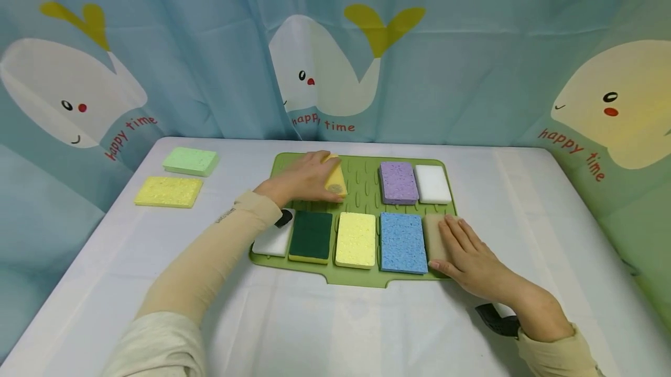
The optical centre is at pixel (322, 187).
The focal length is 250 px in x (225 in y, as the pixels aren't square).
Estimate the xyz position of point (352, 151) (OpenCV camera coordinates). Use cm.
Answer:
(7.2, -9.7, 59.8)

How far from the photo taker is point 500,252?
0.46 m

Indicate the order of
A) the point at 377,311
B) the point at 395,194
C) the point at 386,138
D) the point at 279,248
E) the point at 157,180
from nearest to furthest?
the point at 377,311
the point at 279,248
the point at 395,194
the point at 157,180
the point at 386,138

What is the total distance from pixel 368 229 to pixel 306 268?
137 millimetres

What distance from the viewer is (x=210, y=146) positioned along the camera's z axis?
2.036 ft

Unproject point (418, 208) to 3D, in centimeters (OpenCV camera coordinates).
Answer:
(19.8, 4.6, 51.2)

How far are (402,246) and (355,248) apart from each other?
0.09 metres

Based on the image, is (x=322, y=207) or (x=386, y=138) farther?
(x=386, y=138)

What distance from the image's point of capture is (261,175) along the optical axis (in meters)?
0.61

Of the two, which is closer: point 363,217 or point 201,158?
point 363,217

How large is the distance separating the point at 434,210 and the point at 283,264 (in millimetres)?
323

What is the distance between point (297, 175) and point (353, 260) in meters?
0.18

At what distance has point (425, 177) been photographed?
0.53 metres

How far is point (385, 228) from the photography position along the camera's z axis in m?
0.47

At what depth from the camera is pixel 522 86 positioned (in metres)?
0.48

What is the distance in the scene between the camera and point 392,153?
0.61 metres

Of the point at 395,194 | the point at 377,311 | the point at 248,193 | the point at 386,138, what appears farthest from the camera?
the point at 386,138

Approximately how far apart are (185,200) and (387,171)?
0.43 metres

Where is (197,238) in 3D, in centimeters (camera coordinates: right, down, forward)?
(-15.6, 7.0, 31.0)

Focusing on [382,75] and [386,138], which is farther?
[386,138]

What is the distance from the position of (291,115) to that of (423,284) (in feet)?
1.56

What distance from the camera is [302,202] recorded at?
0.53m

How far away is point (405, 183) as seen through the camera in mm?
521
